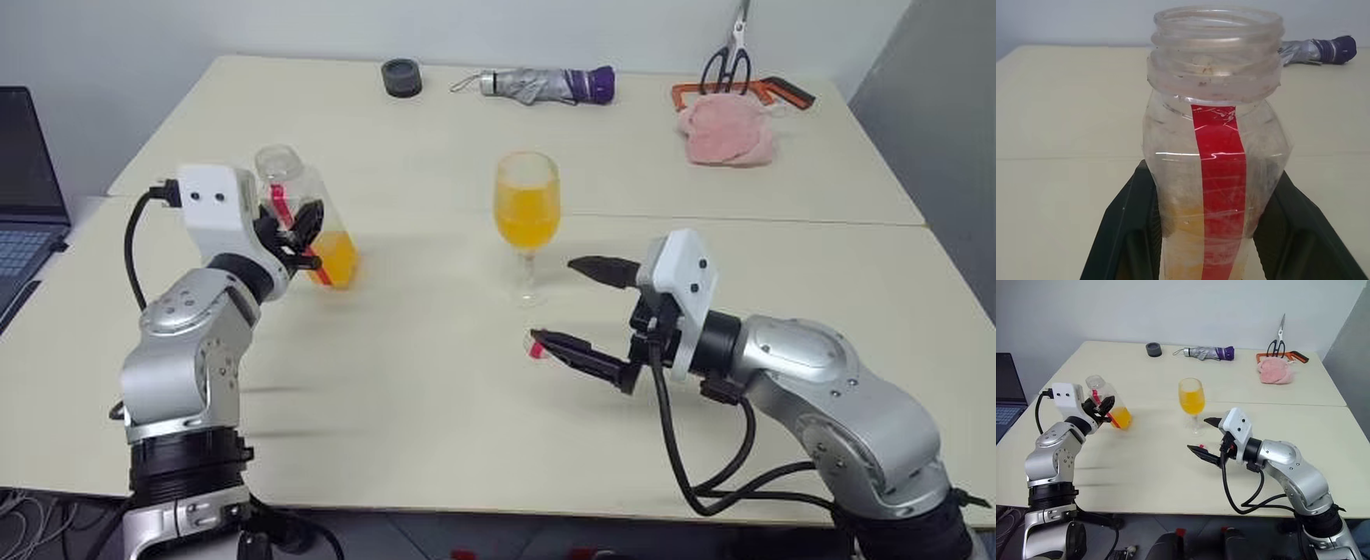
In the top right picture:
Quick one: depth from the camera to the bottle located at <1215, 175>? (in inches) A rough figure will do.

Roughly 2 in from the viewpoint.

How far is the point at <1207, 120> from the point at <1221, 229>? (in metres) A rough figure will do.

I'd say 0.03 m.

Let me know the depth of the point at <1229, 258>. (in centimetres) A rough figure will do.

Approximately 7 cm.

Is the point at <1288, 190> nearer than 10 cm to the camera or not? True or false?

True

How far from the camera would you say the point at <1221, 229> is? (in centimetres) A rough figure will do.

The camera is 7 cm from the point at <1221, 229>.

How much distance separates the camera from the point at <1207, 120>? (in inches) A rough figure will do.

That's 3 in.

